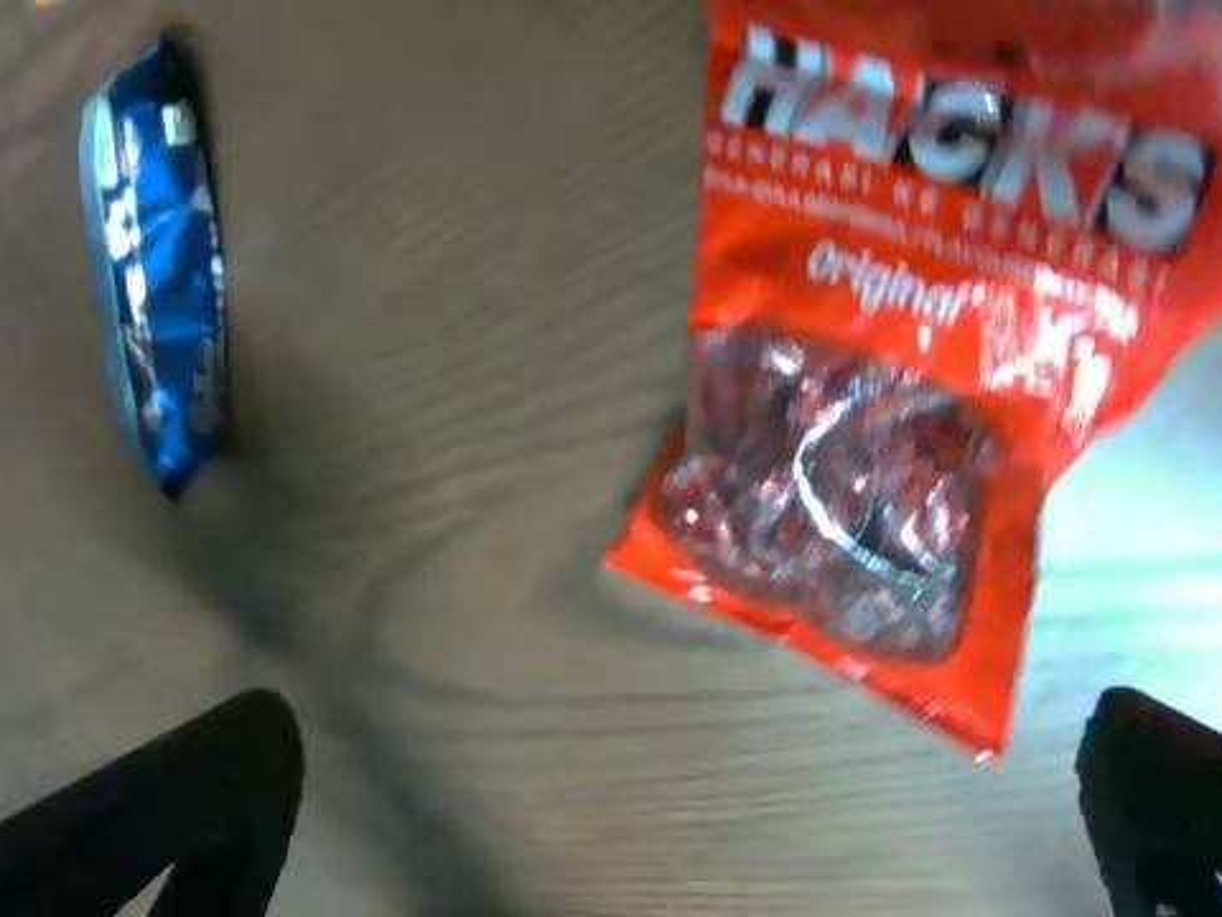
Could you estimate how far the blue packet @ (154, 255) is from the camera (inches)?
10.1 in
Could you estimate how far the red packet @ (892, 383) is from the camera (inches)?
6.6 in
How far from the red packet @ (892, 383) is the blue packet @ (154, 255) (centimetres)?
23.0 cm
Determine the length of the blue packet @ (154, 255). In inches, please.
5.4 in
